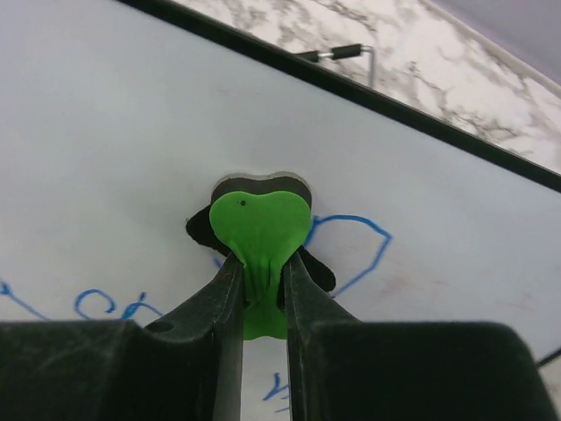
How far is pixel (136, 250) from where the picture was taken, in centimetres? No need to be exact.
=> 17
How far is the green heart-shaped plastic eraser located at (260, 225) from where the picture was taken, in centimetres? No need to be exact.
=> 12
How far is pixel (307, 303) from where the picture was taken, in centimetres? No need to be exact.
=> 9
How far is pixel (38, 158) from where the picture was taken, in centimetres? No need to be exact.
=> 15
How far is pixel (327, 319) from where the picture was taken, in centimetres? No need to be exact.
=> 8
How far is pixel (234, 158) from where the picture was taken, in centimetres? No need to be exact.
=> 14
